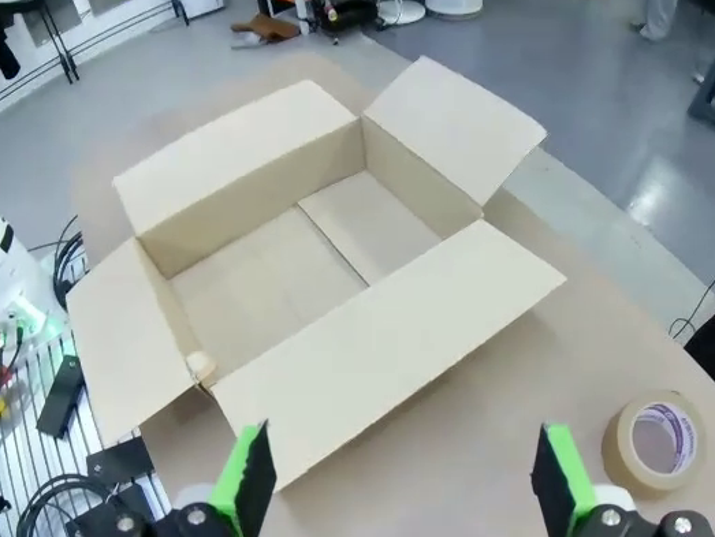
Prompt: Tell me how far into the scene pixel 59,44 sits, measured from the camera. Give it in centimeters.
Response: Roughly 309 cm

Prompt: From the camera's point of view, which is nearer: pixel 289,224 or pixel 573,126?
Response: Pixel 289,224

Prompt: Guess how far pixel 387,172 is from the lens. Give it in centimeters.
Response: Roughly 69 cm

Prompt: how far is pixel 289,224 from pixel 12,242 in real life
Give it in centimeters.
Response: Roughly 53 cm

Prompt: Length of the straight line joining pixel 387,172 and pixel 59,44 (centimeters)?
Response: Roughly 379 cm

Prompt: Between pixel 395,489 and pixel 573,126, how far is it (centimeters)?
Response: Roughly 219 cm

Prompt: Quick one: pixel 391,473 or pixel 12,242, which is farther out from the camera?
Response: Pixel 12,242

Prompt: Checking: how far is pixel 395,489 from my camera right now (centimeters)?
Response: Roughly 46 cm

